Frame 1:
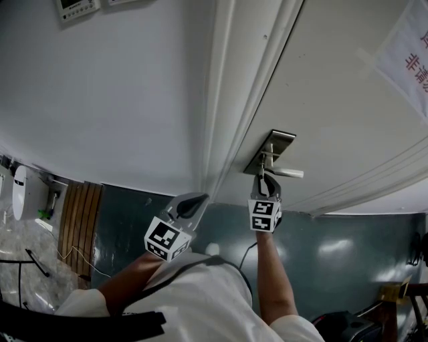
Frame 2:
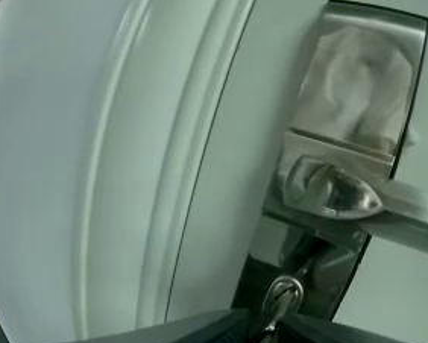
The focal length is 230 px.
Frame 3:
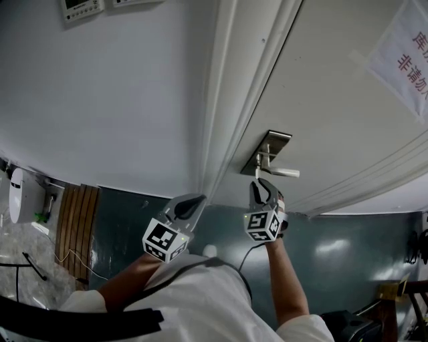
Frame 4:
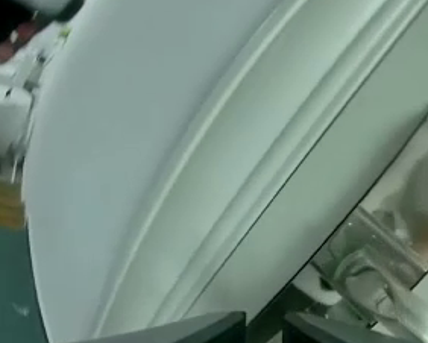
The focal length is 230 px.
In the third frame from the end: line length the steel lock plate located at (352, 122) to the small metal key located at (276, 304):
12.2 cm
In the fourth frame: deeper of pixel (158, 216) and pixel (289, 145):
pixel (158, 216)
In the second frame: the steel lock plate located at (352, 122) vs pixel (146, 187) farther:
pixel (146, 187)
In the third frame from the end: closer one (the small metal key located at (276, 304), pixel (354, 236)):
pixel (354, 236)
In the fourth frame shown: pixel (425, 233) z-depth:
10.1 cm
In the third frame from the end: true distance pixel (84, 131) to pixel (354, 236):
28.9 cm
